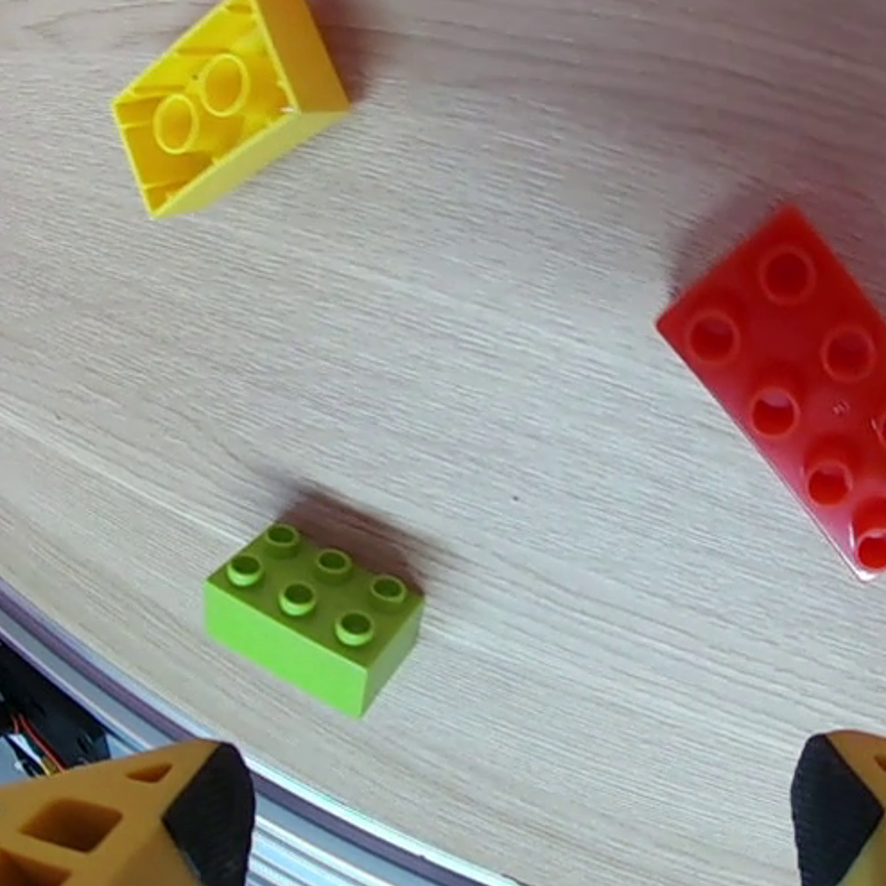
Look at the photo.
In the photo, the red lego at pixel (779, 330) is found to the right of the gripper.
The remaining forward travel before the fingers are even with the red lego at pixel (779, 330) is 2.1 in.
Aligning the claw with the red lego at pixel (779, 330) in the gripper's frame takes 1.6 in to the right and 1.7 in up.
